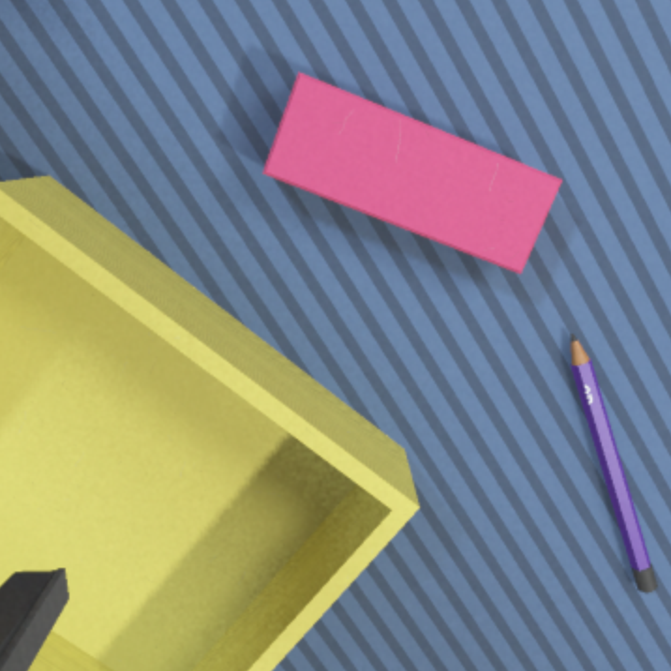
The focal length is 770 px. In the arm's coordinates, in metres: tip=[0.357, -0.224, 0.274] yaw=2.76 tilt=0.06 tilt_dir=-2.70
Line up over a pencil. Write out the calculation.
Pencil: at (611, 467)
Spot straight below the gripper: (361, 281)
Gap right in the image ≈ 0.108 m
Gap up in the image ≈ -0.084 m
Image right, in the arm's axes = (cos(yaw), sin(yaw)) = (cos(2.76), sin(2.76)) = (-0.928, 0.372)
Image up, in the arm's axes = (-sin(yaw), cos(yaw)) = (-0.372, -0.928)
Move = gap right × image right + gap up × image up = 0.108 × (-0.928, 0.372) + (-0.084) × (-0.372, -0.928) = (-0.069, 0.118) m
Target = tip + move = (0.357, -0.224) + (-0.069, 0.118) = (0.288, -0.106) m
Distance to move = √((-0.069)² + 0.118²) = 0.137 m
Lined up before moving (within 0.02 m)? 0.137 ≥ 0.02, so no
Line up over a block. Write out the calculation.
Block: at (409, 173)
Spot straight below the gripper: (361, 281)
Gap right in the image ≈ 0.016 m
Gap up in the image ≈ 0.045 m
Image right, in the arm's axes = (cos(yaw), sin(yaw)) = (cos(2.76), sin(2.76)) = (-0.928, 0.372)
Image up, in the arm's axes = (-sin(yaw), cos(yaw)) = (-0.372, -0.928)
Move = gap right × image right + gap up × image up = 0.016 × (-0.928, 0.372) + 0.045 × (-0.372, -0.928) = (-0.032, -0.036) m
Target = tip + move = (0.357, -0.224) + (-0.032, -0.036) = (0.325, -0.260) m
Distance to move = √((-0.032)² + (-0.036)²) = 0.048 m
Lined up before moving (within 0.02 m)? 0.048 ≥ 0.02, so no
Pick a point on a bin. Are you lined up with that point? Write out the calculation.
Bin: at (98, 486)
Spot straight below the gripper: (361, 281)
Gap right in the image ≈ -0.116 m
Gap up in the image ≈ -0.086 m
Image right, in the arm's axes = (cos(yaw), sin(yaw)) = (cos(2.76), sin(2.76)) = (-0.928, 0.372)
Image up, in the arm's axes = (-sin(yaw), cos(yaw)) = (-0.372, -0.928)
Move = gap right × image right + gap up × image up = -0.116 × (-0.928, 0.372) + (-0.086) × (-0.372, -0.928) = (0.140, 0.037) m
Target = tip + move = (0.357, -0.224) + (0.140, 0.037) = (0.497, -0.187) m
Distance to move = √(0.140² + 0.037²) = 0.145 m
Lined up (within 0.02 m)? 0.145 ≥ 0.02, so no
